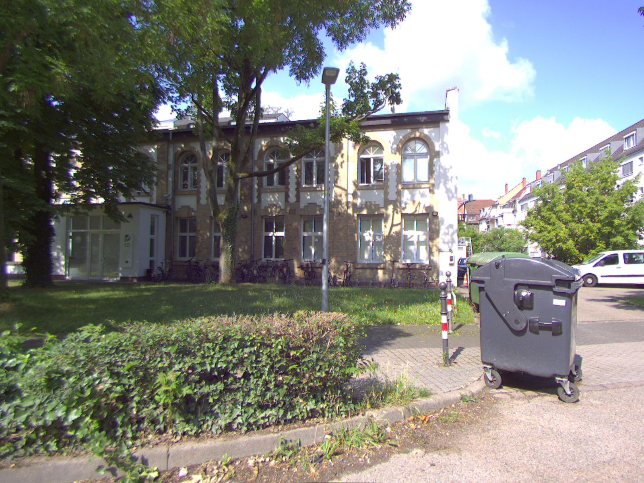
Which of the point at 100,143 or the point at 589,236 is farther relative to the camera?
the point at 589,236

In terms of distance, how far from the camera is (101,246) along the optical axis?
21.1 m

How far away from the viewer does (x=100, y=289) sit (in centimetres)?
1175

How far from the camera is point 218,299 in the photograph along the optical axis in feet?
31.5

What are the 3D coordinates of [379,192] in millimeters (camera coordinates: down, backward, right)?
(-2273, -19210, 2801)

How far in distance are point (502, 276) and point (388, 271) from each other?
14.5m

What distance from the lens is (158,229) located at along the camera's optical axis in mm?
20869

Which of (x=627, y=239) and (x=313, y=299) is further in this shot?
(x=627, y=239)

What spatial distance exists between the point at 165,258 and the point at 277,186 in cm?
705

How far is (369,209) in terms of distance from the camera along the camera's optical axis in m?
19.2

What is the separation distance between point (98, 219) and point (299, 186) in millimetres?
10653

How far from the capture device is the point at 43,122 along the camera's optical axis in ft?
46.1

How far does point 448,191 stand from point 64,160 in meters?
17.1

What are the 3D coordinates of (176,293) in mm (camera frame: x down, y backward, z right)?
(1328, -10713, -3857)

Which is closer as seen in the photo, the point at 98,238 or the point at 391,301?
the point at 391,301

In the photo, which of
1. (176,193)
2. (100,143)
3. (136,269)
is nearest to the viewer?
(100,143)

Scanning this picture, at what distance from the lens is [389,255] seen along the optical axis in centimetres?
1893

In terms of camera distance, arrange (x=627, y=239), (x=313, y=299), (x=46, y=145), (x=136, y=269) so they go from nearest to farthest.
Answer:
(x=313, y=299) → (x=46, y=145) → (x=136, y=269) → (x=627, y=239)

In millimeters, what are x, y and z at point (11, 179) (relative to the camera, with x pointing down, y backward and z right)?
(-1199, -8276, -6265)

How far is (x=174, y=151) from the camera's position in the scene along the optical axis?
22.1 meters

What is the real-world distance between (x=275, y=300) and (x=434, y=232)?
36.6 feet

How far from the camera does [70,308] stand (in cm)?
834

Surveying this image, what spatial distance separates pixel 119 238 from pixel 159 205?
13.1ft
